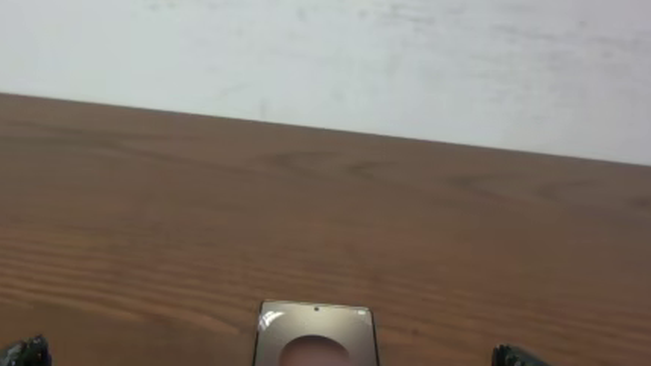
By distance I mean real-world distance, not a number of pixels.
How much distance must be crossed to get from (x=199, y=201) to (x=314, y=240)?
11.4 cm

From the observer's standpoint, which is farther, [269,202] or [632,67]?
[632,67]

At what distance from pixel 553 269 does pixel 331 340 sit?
215 millimetres

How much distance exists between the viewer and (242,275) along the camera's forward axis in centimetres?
36.2

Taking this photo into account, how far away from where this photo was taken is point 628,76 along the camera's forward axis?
594mm

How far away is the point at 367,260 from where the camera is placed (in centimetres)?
40.0

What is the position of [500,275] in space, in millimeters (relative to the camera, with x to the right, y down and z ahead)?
(138, 75, 407)

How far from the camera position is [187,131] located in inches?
22.18

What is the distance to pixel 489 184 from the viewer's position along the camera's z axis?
545 millimetres

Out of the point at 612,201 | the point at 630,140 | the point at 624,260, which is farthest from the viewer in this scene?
the point at 630,140

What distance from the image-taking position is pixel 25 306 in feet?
1.000

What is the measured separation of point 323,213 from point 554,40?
1.098 ft

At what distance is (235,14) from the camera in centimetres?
55.2

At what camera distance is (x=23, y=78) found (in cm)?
58.3

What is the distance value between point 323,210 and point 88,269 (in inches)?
8.16

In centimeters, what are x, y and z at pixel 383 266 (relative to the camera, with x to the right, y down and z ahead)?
(4.5, 6.7, 39.7)

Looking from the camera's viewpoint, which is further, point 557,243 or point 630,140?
point 630,140

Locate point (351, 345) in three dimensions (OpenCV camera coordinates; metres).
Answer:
(0.016, 0.105, 0.318)

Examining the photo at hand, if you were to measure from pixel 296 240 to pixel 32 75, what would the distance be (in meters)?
0.421

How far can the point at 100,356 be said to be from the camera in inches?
11.06

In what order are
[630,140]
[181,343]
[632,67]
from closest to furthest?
[181,343]
[632,67]
[630,140]

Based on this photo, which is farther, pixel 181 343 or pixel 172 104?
pixel 172 104

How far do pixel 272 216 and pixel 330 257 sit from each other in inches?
2.78
